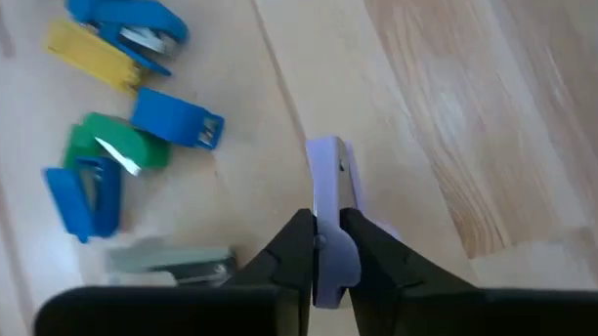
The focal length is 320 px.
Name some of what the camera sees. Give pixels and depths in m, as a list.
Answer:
- small lilac staple remover [326, 202]: 0.098 m

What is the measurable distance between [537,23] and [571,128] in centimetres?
4.2

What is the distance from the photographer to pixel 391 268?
0.219 feet

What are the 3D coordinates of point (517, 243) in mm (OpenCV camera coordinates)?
(84, 29, 122)

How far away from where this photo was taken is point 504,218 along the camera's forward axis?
123 millimetres

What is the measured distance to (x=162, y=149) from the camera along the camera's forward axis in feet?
0.481

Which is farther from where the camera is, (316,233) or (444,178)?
(444,178)

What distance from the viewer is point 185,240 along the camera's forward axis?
0.151 m

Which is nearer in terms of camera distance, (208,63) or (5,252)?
(208,63)

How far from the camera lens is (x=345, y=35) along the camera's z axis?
13.7 cm

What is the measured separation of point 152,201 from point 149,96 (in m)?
0.051

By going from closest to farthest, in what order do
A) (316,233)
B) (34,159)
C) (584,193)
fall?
(316,233)
(584,193)
(34,159)

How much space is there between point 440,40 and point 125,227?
168mm

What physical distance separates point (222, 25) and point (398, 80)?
0.084 meters

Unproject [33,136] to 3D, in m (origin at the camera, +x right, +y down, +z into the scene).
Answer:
(-0.143, -0.017, 0.170)

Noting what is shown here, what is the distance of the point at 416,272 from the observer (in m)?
0.065

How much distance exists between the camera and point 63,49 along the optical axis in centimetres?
13.6

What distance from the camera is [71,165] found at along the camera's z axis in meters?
0.145
